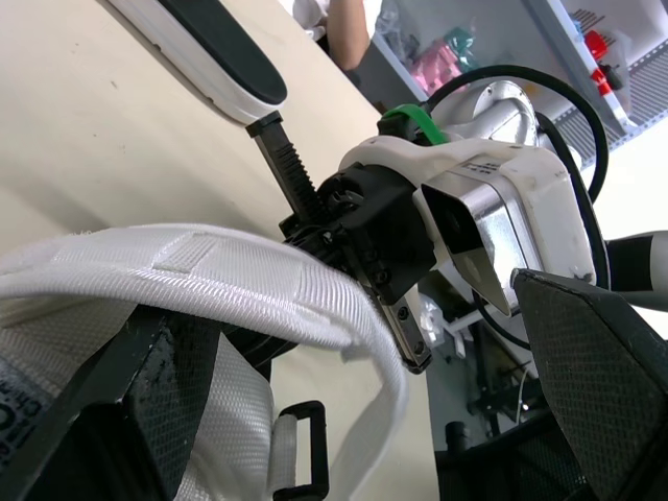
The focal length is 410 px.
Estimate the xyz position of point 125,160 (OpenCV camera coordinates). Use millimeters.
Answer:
(-103, -45, 201)

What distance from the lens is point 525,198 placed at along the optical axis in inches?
4.12

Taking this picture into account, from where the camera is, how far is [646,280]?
308 mm

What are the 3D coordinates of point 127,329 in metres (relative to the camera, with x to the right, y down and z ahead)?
(-0.034, 0.013, 0.067)

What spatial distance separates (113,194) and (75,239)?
0.114m

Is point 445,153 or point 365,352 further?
point 445,153

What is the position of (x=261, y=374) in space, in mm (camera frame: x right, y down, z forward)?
(-25, 42, 138)

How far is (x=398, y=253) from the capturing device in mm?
150

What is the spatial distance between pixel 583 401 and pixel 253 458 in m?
0.082

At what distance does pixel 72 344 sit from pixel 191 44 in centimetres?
24.0

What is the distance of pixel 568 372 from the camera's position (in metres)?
0.078

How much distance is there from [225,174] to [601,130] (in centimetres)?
20.5

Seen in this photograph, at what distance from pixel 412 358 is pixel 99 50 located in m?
0.237

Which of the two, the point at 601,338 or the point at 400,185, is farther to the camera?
the point at 400,185

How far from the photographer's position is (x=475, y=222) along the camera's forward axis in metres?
0.107

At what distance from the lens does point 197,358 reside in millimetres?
81

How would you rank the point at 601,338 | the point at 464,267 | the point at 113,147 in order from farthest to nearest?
the point at 113,147, the point at 464,267, the point at 601,338

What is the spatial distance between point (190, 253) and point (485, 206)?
74 millimetres

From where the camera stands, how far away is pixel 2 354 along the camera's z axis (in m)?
0.086

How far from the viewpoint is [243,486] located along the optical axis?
0.111m

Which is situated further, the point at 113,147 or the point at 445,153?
the point at 113,147

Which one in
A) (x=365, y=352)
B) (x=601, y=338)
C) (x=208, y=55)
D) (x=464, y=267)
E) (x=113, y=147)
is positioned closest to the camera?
(x=601, y=338)

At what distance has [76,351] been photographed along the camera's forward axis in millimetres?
90
